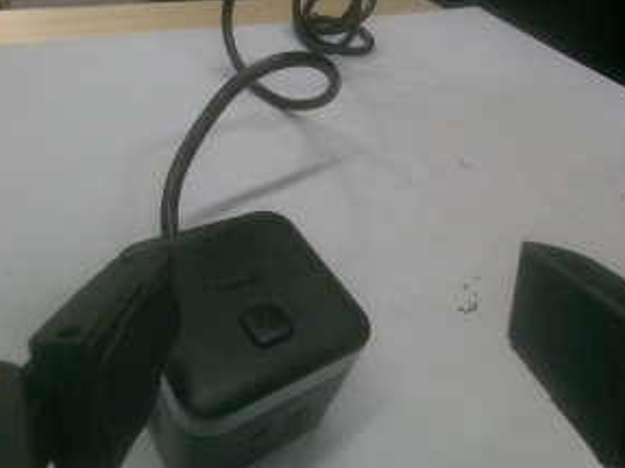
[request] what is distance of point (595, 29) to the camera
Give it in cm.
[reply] 69.2 cm
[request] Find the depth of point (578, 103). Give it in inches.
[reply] 18.1 in
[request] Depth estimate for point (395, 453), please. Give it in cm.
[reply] 17.2 cm
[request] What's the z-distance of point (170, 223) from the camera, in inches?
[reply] 7.5 in
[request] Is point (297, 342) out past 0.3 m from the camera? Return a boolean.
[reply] False
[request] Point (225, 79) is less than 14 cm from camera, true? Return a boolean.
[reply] False
